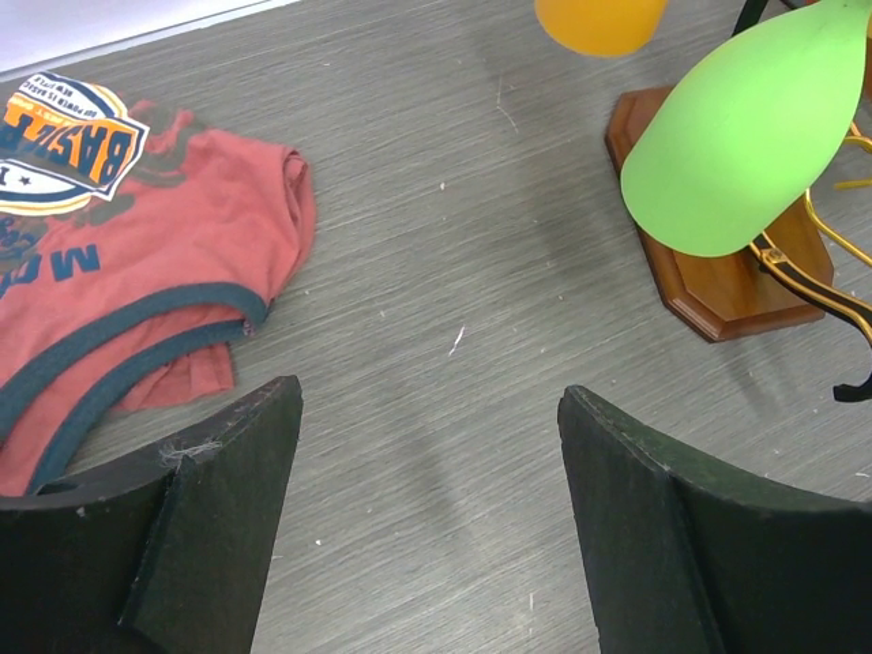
What's the left-right separation from the fingertips to the red shirt at pixel (150, 259) in millimeters?
Left by 187 mm
fingertips to the red shirt at pixel (150, 259), forward component along the approach axis only in millimeters?
175 mm
